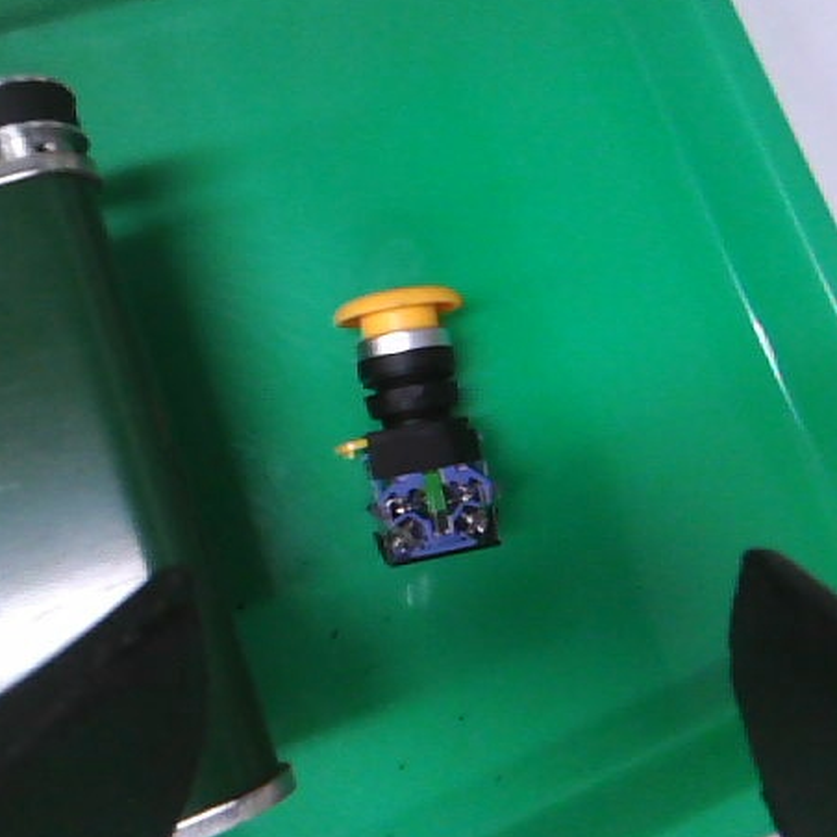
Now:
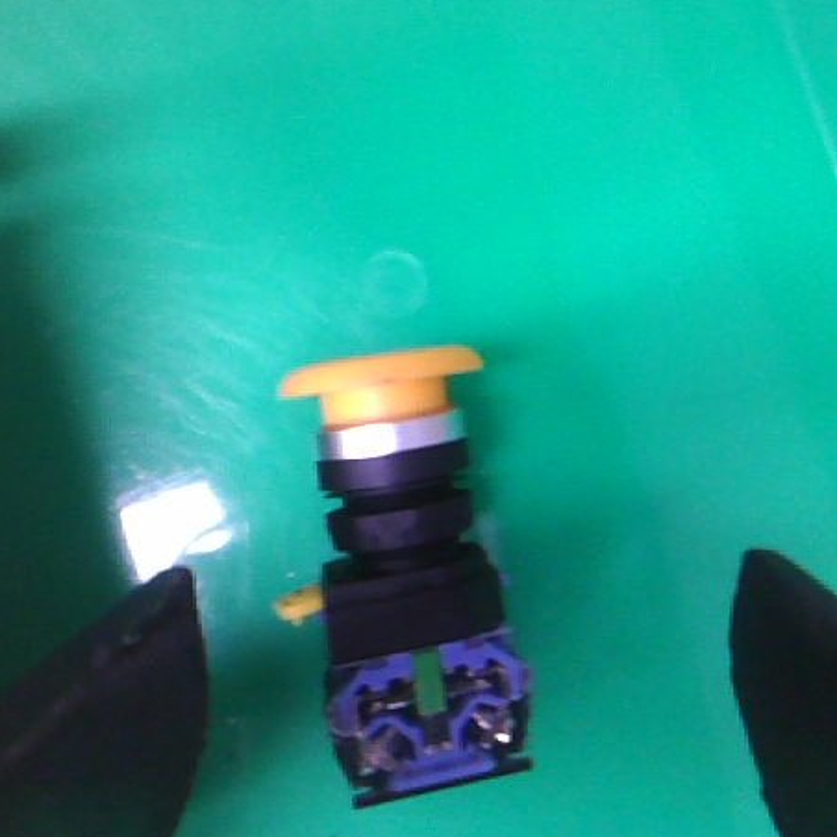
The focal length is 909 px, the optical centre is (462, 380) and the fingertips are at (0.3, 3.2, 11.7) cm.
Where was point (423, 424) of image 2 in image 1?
[424, 334]
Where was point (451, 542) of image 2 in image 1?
[446, 411]
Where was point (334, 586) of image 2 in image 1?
[372, 434]
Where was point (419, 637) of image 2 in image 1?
[426, 463]
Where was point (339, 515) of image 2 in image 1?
[373, 397]
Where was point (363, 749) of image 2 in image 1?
[395, 532]
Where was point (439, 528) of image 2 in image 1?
[437, 398]
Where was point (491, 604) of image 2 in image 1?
[471, 447]
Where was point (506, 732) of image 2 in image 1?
[483, 525]
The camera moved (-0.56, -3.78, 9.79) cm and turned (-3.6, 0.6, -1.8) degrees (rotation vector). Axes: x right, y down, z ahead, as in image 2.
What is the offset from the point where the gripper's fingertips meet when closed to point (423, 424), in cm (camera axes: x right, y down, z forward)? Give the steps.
Match in image 1: (424, 334)
Lens distortion: small
Without the rotation = (424, 334) rotated by (3.6, -0.6, 1.8) degrees = (417, 275)
Shift in y = 275 − 424 = -149 px
Pixels from centre = 275 − 380 = -105 px
Depth = (focal length × move down − pixels from centre × move ahead) / shift = (909 × (-3.78) − (-105) × 9.79) / (-149) = (-3436.02 − (-1027.95)) / (-149) = -2408.07 / (-149) = 16.2 cm
Right of the camera = (x − centre x) × depth / focal length = (423 − 462) × 16.2 / 909 = -0.7 cm
Down from the camera = (y − centre y) × depth / focal length = (424 − 380) × 16.2 / 909 = 0.8 cm
From the fingertips = (right, down, depth) − fingertips = (-0.7, 0.8, 16.2) − (0.3, 3.2, 11.7) = (-1.0, -2.4, 4.5) cm
Between the fingers? no
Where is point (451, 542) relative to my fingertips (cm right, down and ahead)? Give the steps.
Match in image 1: (446, 411)
Lens distortion: small
Without the rotation = (446, 411) rotated by (3.6, -0.6, 1.8) degrees = (436, 353)
Shift in y = 353 − 542 = -189 px
Pixels from centre = 353 − 380 = -27 px
Depth = (focal length × move down − pixels from centre × move ahead) / shift = (909 × (-3.78) − (-27) × 9.79) / (-189) = (-3436.02 − (-264.33)) / (-189) = -3171.69 / (-189) = 16.8 cm
Right of the camera = (x − centre x) × depth / focal length = (451 − 462) × 16.8 / 909 = -0.2 cm
Down from the camera = (y − centre y) × depth / focal length = (542 − 380) × 16.8 / 909 = 3.0 cm
From the fingertips = (right, down, depth) − fingertips = (-0.2, 3.0, 16.8) − (0.3, 3.2, 11.7) = (-0.5, -0.2, 5.1) cm
Between the fingers? no
